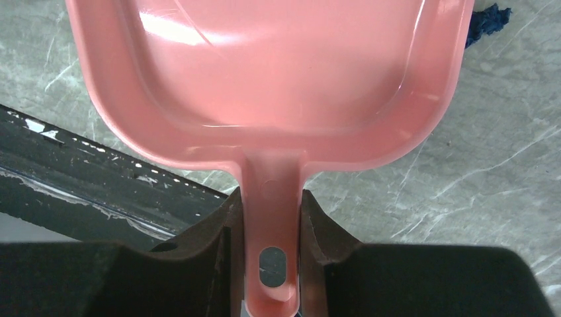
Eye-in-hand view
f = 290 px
The actual distance between the spot at <131, 100> and the spot at <91, 235> is close to 0.255 metres.
The Euclidean distance from the spot at <48, 222> to the spot at <221, 298> measures 0.320 metres.
The camera depth at the spot at <509, 88> is 0.224 metres.
A string stretched from the spot at <181, 236> to the spot at <509, 88> would measure 0.262 metres.
The spot at <48, 222> is at a depth of 0.301 metres.
The nearer to the camera, of the spot at <181, 236> and the spot at <91, 235>, is the spot at <181, 236>.
The nearer to the camera, of the spot at <465, 203> and the spot at <131, 100>, is the spot at <131, 100>.
Seen from the camera, the spot at <221, 298> lies at a depth of 0.083 metres.
